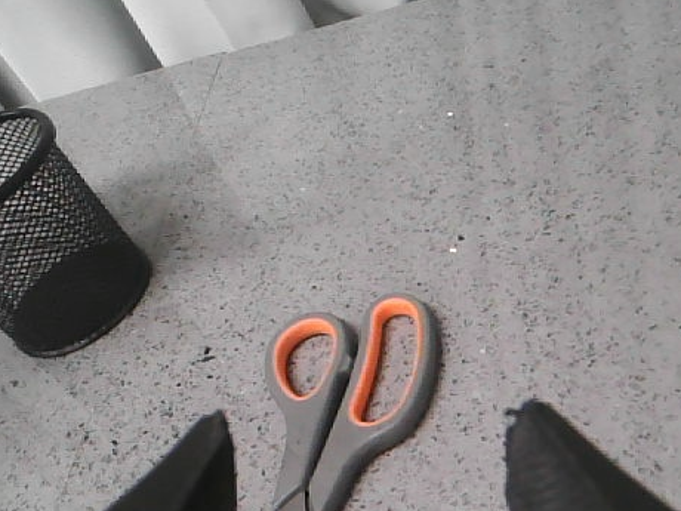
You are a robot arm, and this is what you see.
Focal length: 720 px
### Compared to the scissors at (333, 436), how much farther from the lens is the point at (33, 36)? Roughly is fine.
12 inches.

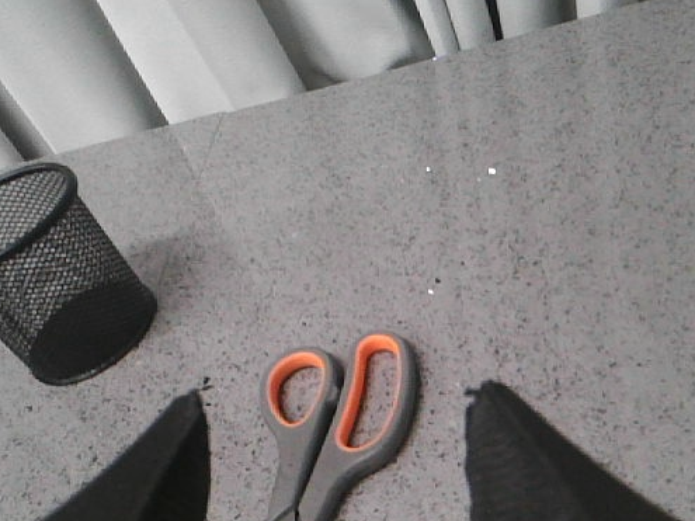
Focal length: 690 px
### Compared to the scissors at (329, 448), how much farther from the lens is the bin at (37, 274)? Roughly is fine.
2 inches.

